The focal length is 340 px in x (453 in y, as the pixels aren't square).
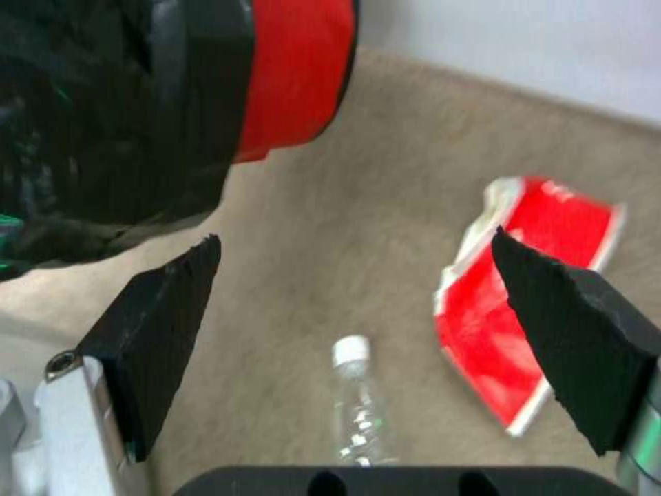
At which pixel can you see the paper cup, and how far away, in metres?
[483,324], 0.279 metres

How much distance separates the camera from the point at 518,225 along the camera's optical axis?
290 millimetres

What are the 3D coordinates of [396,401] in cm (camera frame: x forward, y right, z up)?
(31.8, 6.2, -10.8)

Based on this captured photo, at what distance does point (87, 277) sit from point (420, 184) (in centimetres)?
52.4

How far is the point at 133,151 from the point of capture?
6.67 inches

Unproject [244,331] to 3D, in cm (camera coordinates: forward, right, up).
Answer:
(40.2, -10.4, -7.3)

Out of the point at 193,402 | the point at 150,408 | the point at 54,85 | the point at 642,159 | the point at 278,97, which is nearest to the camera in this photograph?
the point at 150,408

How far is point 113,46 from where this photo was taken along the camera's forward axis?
0.499 ft

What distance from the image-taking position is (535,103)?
0.329 metres

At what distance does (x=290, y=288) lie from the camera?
395 millimetres

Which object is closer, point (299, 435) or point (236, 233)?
point (299, 435)

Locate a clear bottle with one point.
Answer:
(354, 399)

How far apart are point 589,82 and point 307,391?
33.6 centimetres

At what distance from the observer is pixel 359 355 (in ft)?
1.014

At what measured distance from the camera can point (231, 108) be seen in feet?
0.642

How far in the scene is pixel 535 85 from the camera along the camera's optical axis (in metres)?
0.315

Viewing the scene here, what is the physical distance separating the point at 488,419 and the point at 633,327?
0.248 metres

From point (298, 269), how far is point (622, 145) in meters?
0.327

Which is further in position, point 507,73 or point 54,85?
point 507,73
